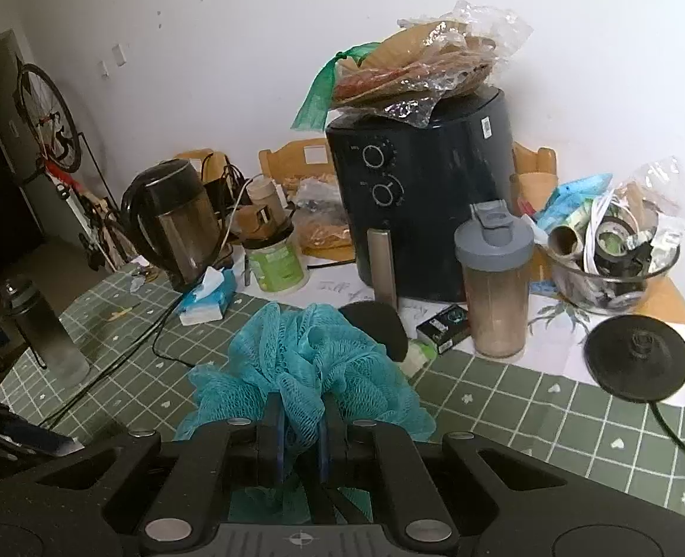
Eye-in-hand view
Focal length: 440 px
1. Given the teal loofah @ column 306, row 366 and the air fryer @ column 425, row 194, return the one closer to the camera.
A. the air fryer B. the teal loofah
B.
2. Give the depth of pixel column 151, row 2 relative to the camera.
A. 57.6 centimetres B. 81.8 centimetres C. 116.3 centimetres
C.
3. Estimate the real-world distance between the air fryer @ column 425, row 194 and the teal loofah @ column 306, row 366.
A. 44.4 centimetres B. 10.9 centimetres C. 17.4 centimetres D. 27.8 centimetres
A.
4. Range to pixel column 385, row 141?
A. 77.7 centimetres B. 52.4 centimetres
B.
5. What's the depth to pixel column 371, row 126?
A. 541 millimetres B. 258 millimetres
A.
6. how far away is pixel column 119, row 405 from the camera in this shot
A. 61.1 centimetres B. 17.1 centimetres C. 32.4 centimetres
A.
